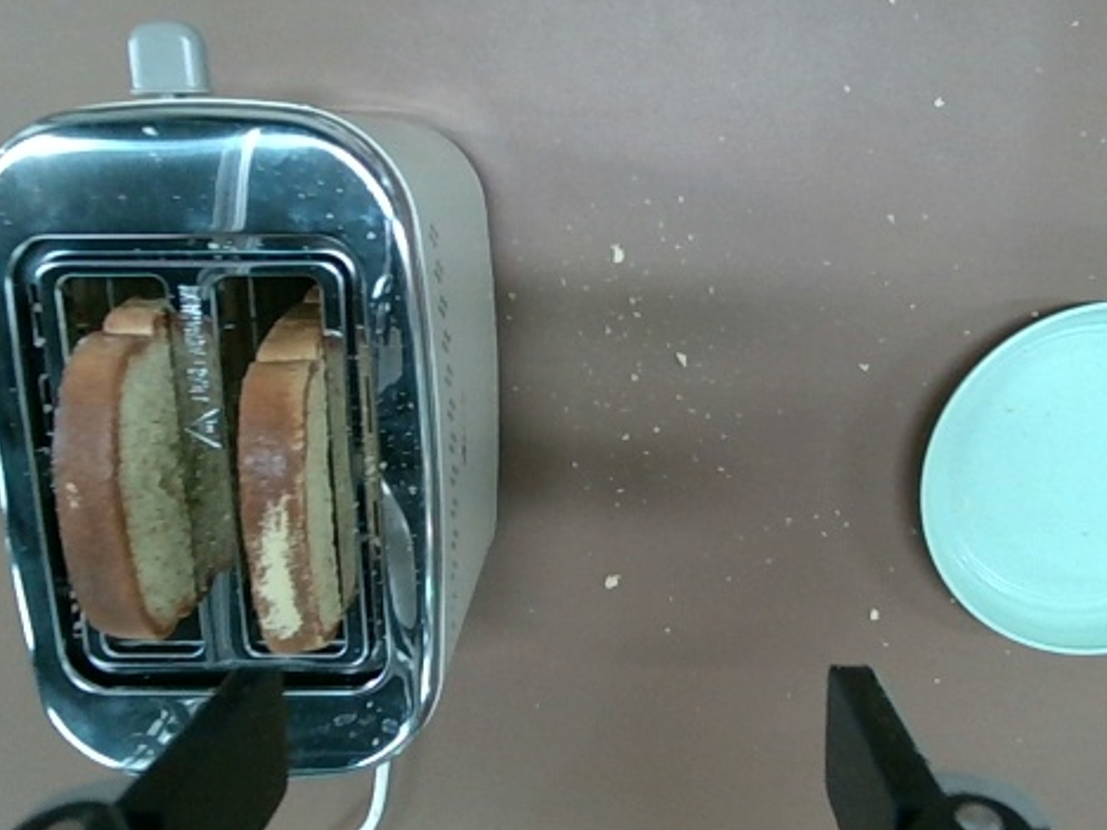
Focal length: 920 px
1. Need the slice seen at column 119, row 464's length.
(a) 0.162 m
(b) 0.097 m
(b)
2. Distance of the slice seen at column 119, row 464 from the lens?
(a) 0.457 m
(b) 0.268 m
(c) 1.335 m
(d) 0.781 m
(b)
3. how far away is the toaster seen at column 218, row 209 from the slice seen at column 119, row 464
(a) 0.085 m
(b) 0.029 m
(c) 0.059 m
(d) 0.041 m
(a)
